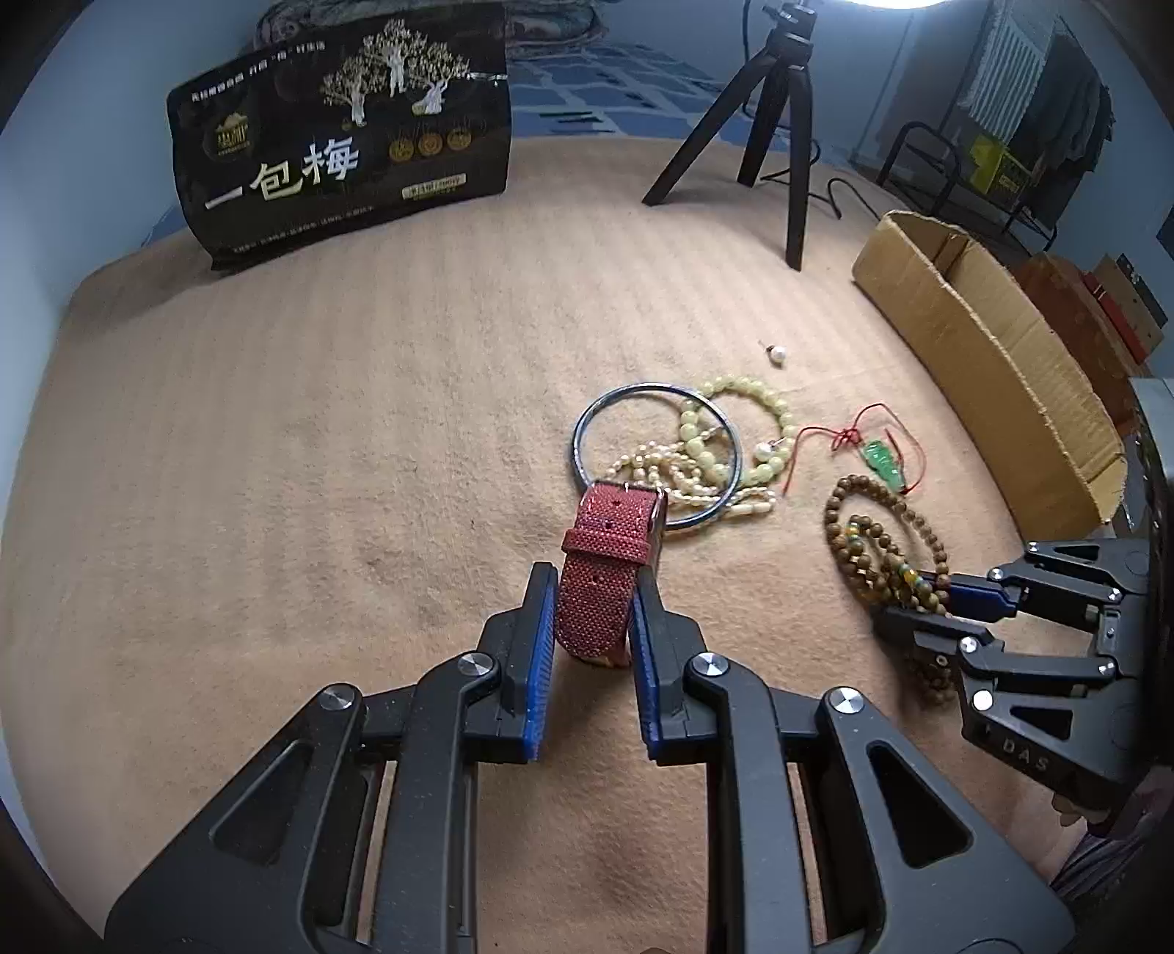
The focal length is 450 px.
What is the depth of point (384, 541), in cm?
15.5
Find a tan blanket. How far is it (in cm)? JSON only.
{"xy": [287, 478], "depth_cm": 16.1}
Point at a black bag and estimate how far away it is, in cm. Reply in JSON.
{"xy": [373, 120], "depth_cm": 20.1}
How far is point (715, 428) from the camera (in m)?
0.194
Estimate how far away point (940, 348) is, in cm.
21.9
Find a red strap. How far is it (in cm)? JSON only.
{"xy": [609, 544], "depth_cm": 10.2}
